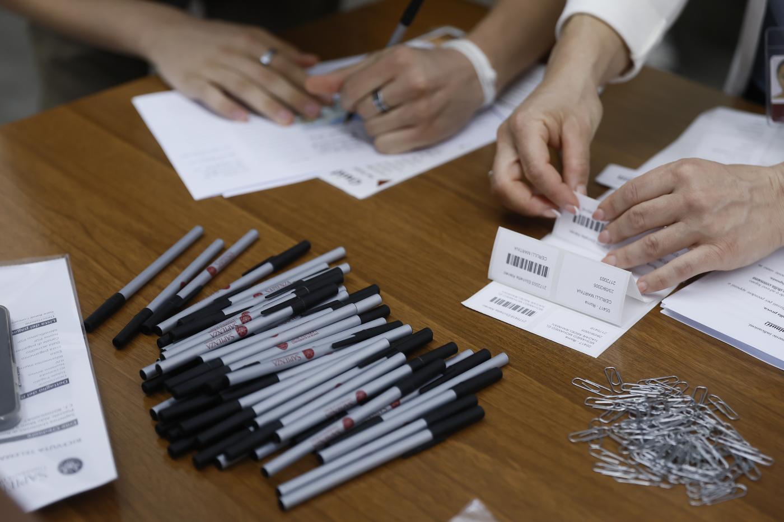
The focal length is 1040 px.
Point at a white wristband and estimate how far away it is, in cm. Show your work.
Position in the image: (477, 66)
Edge pixels: (460, 38), (495, 99)
Size in pixels = √((495 − 460)² + (99 − 38)²) = 70 px
Actual size ≈ 6.3 cm
Distance = focal length × actual size / size in pixels = 1040 × 6.3 / 70 = 93.6 cm
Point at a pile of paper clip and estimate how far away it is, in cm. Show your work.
Position in the image: (668, 437)
Edge pixels: (572, 382), (759, 473)
Size in pixels = √((759 − 572)² + (473 − 382)²) = 208 px
Actual size ≈ 12.3 cm
Distance = focal length × actual size / size in pixels = 1040 × 12.3 / 208 = 61.5 cm
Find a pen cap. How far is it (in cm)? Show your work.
Position in the image: (448, 428)
Edge pixels: (401, 457), (481, 408)
Size in pixels = √((481 − 401)² + (457 − 408)²) = 94 px
Actual size ≈ 5.6 cm
Distance = focal length × actual size / size in pixels = 1040 × 5.6 / 94 = 62.0 cm
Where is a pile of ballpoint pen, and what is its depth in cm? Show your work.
Position in the image: (307, 376)
Edge pixels: (140, 370), (498, 379)
Size in pixels = √((498 − 140)² + (379 − 370)²) = 358 px
Actual size ≈ 21.7 cm
Distance = focal length × actual size / size in pixels = 1040 × 21.7 / 358 = 63.0 cm
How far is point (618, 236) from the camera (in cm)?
74.1
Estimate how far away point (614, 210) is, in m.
0.742
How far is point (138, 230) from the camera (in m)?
0.773
